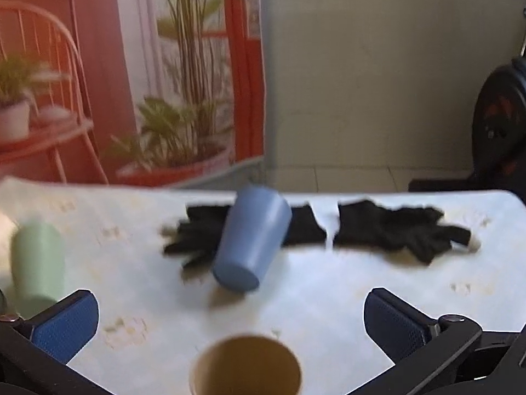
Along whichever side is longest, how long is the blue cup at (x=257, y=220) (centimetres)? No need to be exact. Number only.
12

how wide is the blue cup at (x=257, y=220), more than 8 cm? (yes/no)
no

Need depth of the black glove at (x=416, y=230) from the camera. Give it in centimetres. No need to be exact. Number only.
46

